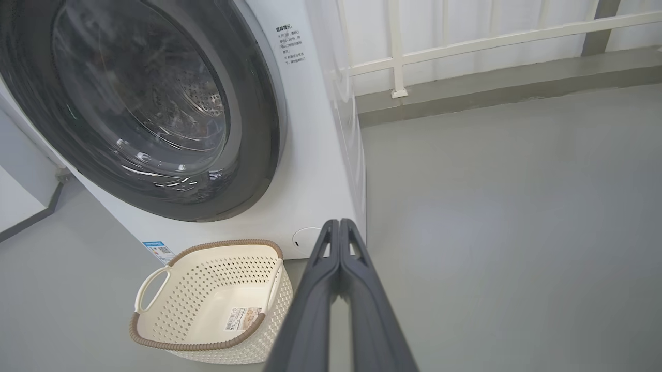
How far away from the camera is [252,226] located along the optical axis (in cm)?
54.6

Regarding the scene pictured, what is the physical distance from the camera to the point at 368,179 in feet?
2.688

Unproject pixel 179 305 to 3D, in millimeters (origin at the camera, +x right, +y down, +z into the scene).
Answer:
(-324, 261, 536)

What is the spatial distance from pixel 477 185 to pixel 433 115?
45.8cm

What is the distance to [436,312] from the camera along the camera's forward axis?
451 mm

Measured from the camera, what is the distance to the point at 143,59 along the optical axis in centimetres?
37.1

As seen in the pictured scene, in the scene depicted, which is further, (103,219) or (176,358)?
(103,219)

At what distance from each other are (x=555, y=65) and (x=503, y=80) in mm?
245

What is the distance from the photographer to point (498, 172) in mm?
699

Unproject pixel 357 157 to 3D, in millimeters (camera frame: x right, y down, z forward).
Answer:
(65, -64, 601)

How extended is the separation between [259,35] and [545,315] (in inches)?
23.63

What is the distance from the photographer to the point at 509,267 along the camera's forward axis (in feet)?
1.582

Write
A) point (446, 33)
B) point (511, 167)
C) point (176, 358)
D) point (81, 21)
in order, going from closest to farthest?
point (81, 21), point (176, 358), point (511, 167), point (446, 33)

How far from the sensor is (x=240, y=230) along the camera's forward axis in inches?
21.99

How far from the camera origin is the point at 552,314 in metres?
0.399

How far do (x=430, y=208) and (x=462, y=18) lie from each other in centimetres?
78.3

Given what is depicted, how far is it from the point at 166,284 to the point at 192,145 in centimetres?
30.3

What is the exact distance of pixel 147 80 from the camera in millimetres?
393

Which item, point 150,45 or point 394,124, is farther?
point 394,124

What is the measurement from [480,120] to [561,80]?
1.145 ft

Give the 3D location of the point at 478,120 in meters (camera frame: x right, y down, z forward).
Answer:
(0.557, -0.240, 0.945)

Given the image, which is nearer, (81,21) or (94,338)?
(81,21)

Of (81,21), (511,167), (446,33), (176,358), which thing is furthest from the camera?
(446,33)
